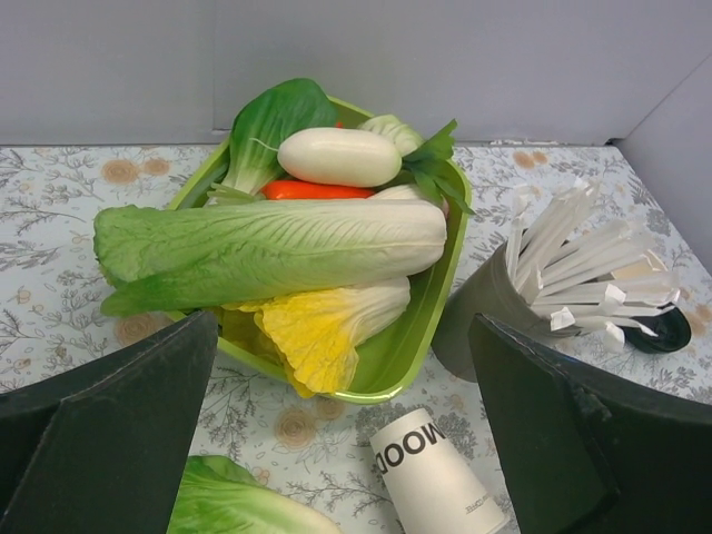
Query: How should I move, left or right, to get my gripper in line with the paper cup?
Result: Right.
Query: how far left or right do the fingers have to go to be in line with the green bowl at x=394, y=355
Answer in millimeters.
Result: 50 millimetres to the right.
Query: The green bowl: still ahead of the fingertips after they advance 190 millimetres in the direction they face?
Result: Nope.
